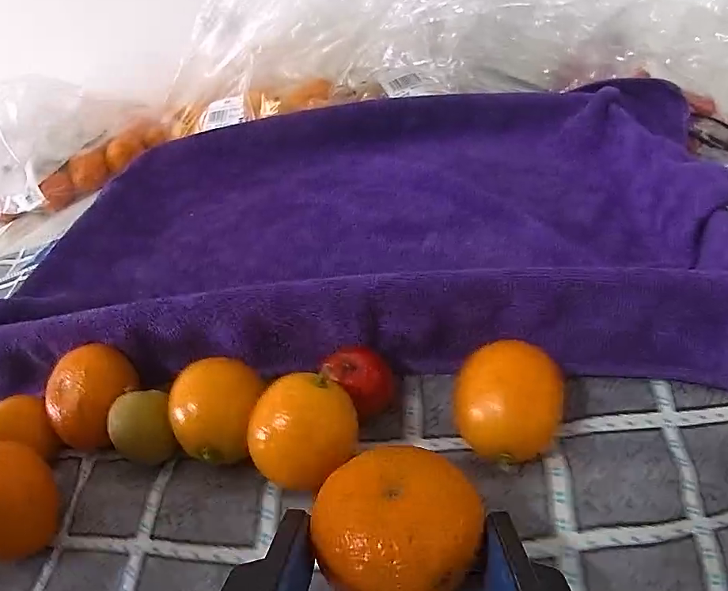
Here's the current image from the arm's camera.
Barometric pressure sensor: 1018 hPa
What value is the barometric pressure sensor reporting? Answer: The barometric pressure sensor is reporting 1018 hPa.
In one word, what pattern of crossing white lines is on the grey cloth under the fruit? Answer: Checked
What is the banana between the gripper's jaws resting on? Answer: It isn't a banana between the jaws but a round orange citrus fruit.
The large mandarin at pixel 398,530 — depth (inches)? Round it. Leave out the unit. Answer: 4
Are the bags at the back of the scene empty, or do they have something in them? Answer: At least some of the bags have something in them, as orange items show through the clear plastic.
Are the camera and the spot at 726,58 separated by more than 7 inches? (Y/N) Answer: Y.
